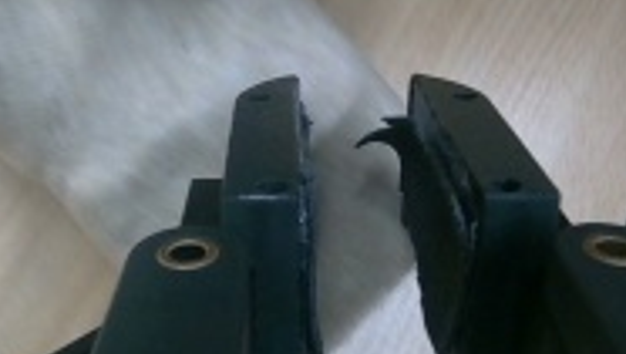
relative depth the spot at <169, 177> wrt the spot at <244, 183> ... 3 cm.
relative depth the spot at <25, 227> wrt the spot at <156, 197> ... 3 cm.
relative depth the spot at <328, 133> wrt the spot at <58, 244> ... -3 cm.
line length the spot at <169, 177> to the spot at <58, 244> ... 4 cm.
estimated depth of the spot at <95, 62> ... 10 cm.
